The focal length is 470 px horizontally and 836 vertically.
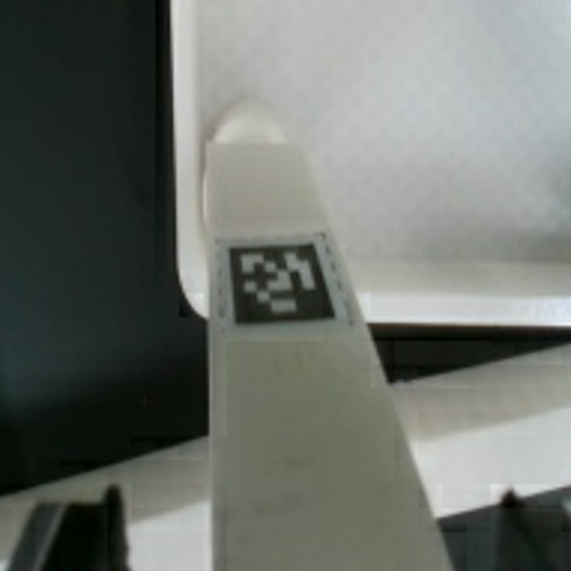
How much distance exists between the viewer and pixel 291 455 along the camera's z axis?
72 millimetres

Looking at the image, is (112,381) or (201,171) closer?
(201,171)

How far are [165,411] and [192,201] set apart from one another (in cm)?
6.8

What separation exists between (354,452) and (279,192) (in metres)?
0.063

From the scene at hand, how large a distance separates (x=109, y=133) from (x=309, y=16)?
0.271 feet

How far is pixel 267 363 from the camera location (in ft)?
0.278

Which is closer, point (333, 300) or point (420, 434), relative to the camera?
point (333, 300)

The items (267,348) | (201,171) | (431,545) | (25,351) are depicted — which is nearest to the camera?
(431,545)

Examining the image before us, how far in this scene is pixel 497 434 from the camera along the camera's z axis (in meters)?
0.190

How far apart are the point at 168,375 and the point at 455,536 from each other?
0.471ft

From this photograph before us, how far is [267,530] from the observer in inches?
2.51

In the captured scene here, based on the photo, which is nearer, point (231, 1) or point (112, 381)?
point (231, 1)

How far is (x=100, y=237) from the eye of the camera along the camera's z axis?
193 millimetres

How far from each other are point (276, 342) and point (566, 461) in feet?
0.529

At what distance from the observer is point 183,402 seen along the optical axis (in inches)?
8.22

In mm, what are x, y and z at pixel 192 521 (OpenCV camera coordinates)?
(-37, 53, 187)

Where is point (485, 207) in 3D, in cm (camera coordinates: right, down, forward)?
(8.4, -1.8, 19.9)

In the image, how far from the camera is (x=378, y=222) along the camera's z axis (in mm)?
197

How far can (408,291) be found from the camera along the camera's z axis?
0.584 ft

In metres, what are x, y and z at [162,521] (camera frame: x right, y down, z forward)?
(-0.048, 0.052, 0.186)

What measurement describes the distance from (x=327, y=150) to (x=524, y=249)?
8.8 centimetres

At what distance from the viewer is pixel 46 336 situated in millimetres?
199

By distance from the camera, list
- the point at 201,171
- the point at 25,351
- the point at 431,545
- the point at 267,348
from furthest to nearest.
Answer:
the point at 25,351, the point at 201,171, the point at 267,348, the point at 431,545
